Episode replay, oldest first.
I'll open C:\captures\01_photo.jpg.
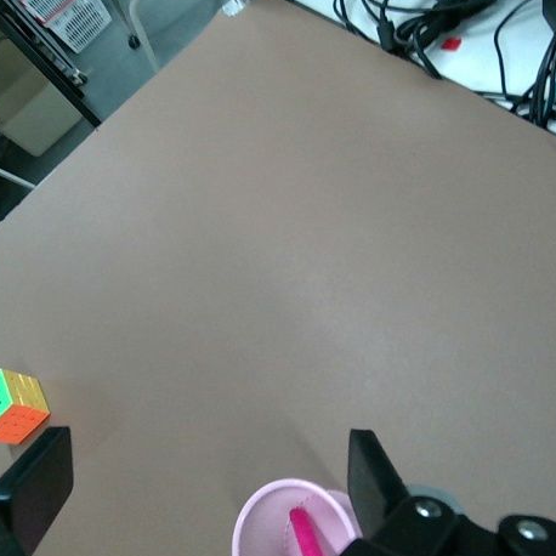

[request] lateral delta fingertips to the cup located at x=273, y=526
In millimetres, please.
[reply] 37 millimeters right
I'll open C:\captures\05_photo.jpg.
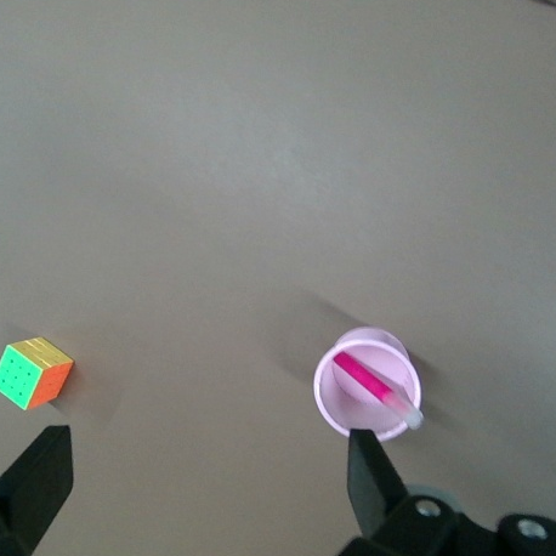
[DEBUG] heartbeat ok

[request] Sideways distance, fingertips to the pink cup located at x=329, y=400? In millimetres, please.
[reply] 96 millimeters right
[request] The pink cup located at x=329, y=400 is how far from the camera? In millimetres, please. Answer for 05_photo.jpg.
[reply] 451 millimeters
